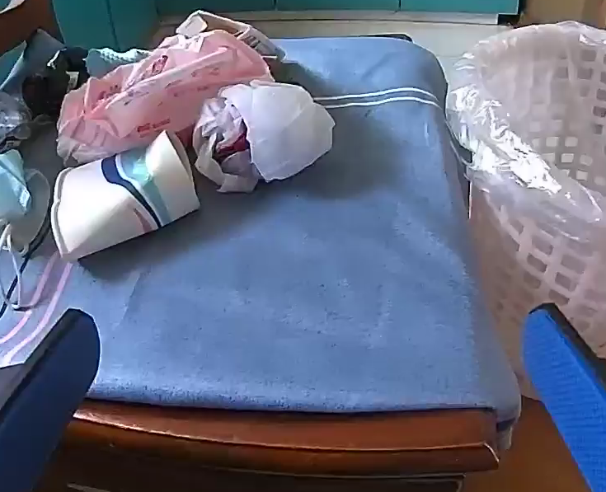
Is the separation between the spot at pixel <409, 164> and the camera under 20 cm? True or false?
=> false
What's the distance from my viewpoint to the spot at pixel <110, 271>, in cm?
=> The spot at pixel <110, 271> sits about 28.1 cm away.
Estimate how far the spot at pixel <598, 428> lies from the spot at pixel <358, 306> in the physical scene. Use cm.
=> 17.8 cm
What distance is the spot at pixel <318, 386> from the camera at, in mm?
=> It's about 220 mm away.
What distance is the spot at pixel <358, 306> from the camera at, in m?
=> About 0.251 m from the camera.
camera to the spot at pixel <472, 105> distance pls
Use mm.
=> I'd say 277 mm.
